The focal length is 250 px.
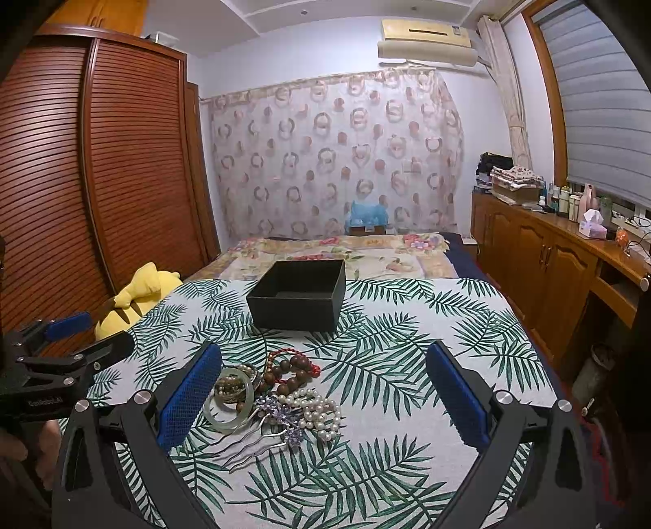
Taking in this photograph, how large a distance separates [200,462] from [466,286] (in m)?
0.476

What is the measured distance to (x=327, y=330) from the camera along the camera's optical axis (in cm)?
34.7

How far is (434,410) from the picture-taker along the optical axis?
0.686ft

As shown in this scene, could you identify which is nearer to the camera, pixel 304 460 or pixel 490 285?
pixel 304 460

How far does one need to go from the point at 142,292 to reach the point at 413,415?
0.826 m

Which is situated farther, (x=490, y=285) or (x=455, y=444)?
(x=490, y=285)

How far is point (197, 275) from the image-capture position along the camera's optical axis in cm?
115.1

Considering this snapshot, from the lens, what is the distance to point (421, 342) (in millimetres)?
304

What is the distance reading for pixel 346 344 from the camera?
0.323 meters

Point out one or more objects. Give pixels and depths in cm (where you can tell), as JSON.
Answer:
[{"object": "silver hair comb", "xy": [261, 442], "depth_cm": 20.0}, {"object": "open black box", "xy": [299, 295]}, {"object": "pearl strand", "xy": [320, 411]}, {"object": "slatted wardrobe", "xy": [102, 163]}, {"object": "brown wooden bead bracelet", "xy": [291, 372]}, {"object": "yellow plush toy", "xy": [138, 295], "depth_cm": 65.8}]

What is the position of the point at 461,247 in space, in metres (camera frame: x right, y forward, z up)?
(0.797, 1.296, 0.157)

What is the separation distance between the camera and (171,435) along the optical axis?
0.195ft

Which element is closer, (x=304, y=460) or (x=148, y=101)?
(x=304, y=460)

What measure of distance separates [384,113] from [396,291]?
1.986 meters

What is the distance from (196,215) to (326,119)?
136.7 cm

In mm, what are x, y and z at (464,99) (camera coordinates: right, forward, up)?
(1238, 1547, 1551)

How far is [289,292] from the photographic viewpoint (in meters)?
0.455

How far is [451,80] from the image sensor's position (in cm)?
149.9
